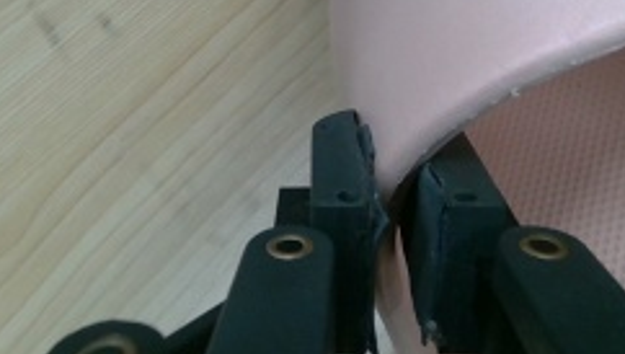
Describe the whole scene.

Two black gripper fingers hold the curved edge of a pink object with a dotted, textured surface inside it. The object rests on a pale surface with a wood-grain pattern.

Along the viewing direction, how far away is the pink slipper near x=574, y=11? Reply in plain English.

The camera is separated from the pink slipper near x=574, y=11 by 0.073 meters.

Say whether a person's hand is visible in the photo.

No, none is visible.

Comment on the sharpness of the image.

Slightly soft and low-resolution.

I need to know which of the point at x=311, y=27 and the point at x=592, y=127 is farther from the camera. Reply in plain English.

Between the point at x=311, y=27 and the point at x=592, y=127, the one lying at greater depth is the point at x=311, y=27.

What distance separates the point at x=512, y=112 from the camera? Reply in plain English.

The point at x=512, y=112 lies at roughly 0.152 meters from the camera.

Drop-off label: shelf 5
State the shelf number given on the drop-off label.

The drop-off label gives shelf 5.

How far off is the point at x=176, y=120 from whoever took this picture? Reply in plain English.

In this image, the depth of the point at x=176, y=120 is roughly 0.201 meters.

